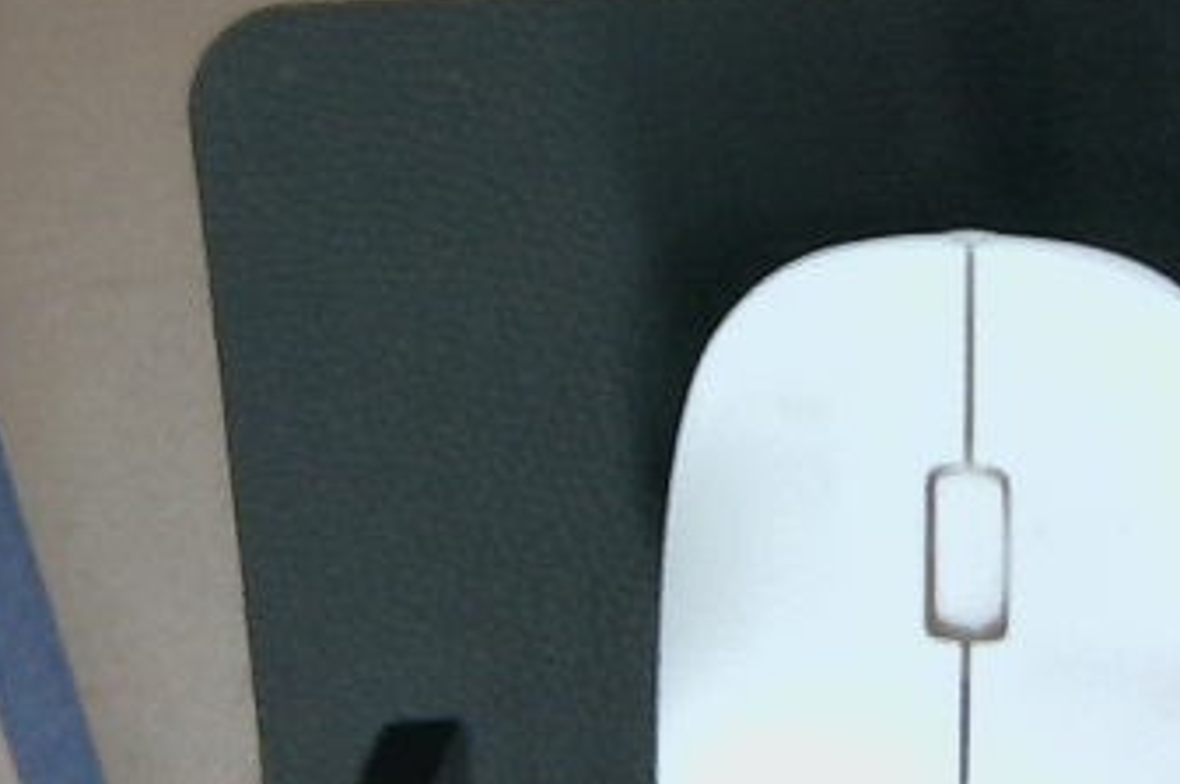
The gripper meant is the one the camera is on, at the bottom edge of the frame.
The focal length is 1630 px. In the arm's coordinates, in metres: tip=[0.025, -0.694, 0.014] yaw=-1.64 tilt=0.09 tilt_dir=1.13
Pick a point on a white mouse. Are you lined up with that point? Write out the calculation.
White mouse: at (968, 757)
Going straight down, the gripper lands at: (928, 757)
Offset right in the image ≈ 0.004 m
Offset up in the image ≈ 0.004 m
Image right, in the arm's axes = (cos(yaw), sin(yaw)) = (cos(-1.64), sin(-1.64)) = (-0.069, -0.998)
Image up, in the arm's axes = (-sin(yaw), cos(yaw)) = (0.998, -0.069)
Move = offset right × image right + offset up × image up = 0.004 × (-0.069, -0.998) + 0.004 × (0.998, -0.069) = (0.004, -0.004) m
New position = tip + move = (0.025, -0.694) + (0.004, -0.004) = (0.029, -0.698) m
Distance to move = √(0.004² + (-0.004)²) = 0.006 m
Lined up (within 0.02 m)? 0.006 < 0.02, so yes
